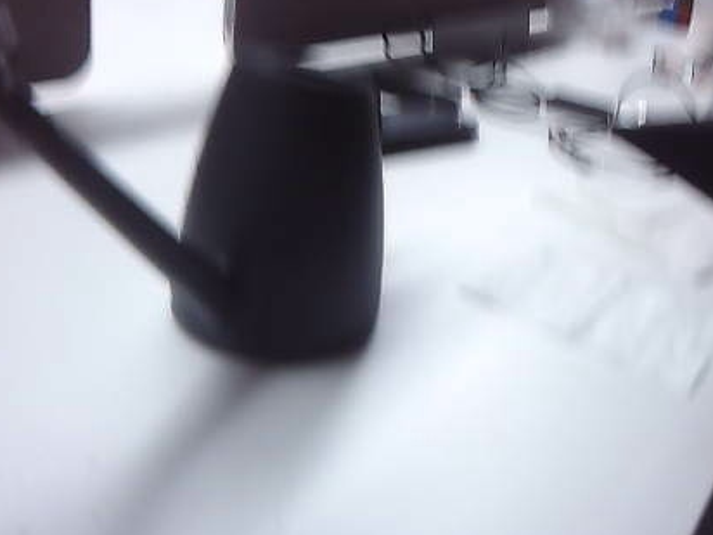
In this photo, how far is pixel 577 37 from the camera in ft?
5.209

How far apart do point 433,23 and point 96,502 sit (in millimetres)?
1075

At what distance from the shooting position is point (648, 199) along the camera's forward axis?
0.827 meters

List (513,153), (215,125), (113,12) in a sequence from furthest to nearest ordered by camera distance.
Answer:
(113,12)
(513,153)
(215,125)

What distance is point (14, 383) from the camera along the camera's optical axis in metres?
0.437

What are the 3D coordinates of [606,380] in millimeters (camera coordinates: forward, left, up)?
(512, -167, -75)

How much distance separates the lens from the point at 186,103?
2.951 ft

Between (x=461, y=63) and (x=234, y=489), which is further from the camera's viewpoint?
(x=461, y=63)

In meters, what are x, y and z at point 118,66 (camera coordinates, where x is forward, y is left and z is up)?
(0.983, 0.283, 0.239)

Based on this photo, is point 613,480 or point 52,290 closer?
point 613,480

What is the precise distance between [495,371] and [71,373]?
25.6 centimetres

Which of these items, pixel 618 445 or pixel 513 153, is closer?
pixel 618 445

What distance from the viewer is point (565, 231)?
2.384 ft

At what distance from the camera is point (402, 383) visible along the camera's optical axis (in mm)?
480

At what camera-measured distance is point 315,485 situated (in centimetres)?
39.3

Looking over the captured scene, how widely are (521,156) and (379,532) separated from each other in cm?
61.5

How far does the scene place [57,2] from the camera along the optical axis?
30.18 inches

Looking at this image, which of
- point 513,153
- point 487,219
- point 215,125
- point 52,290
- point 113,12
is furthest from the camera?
point 113,12

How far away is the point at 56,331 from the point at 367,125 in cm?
22.4

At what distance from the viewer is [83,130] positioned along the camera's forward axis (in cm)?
78.3

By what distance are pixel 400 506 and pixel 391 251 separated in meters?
0.289

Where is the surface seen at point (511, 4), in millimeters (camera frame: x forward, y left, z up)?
(1465, -286, 484)

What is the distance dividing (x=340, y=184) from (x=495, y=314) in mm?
184
